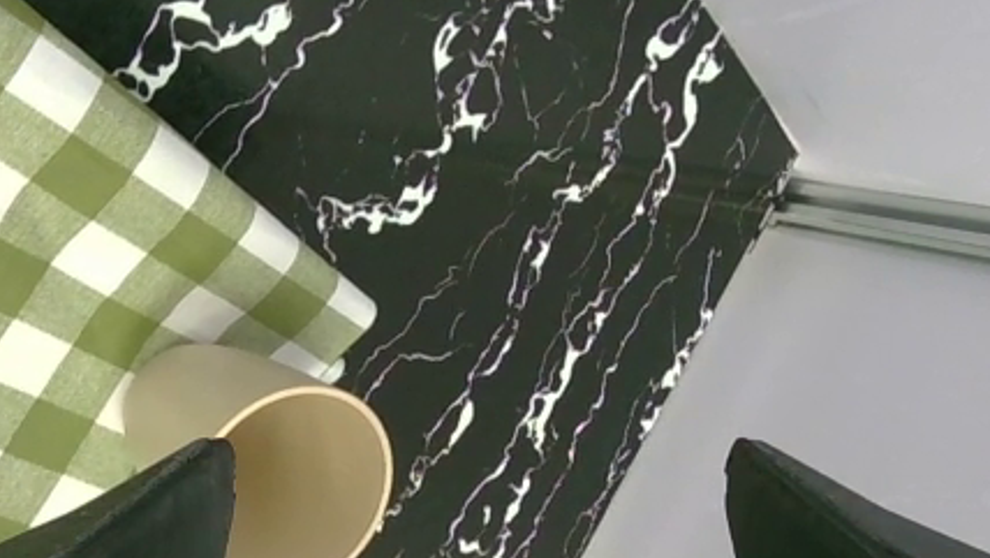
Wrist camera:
<question>How far does the beige paper cup sit from the gripper fingertips in millimetres?</question>
<answer>228 mm</answer>
